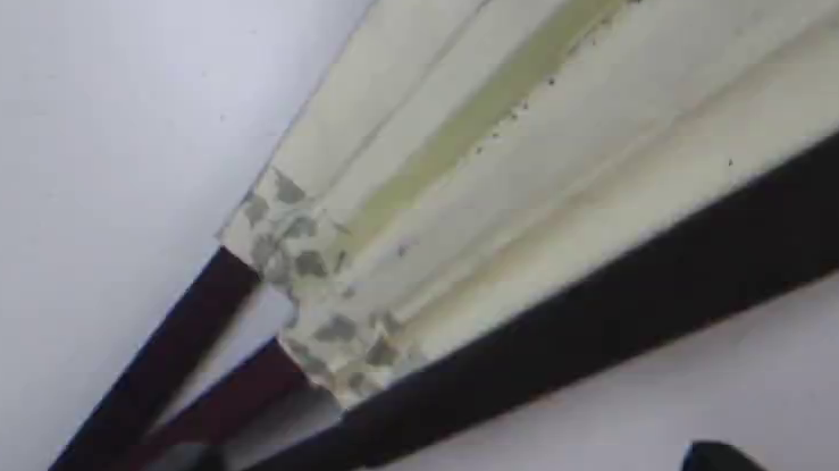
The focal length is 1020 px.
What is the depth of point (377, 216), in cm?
19.9
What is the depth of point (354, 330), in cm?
19.1
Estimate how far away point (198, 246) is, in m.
0.22
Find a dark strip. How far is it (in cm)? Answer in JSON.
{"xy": [137, 398], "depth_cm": 22.4}
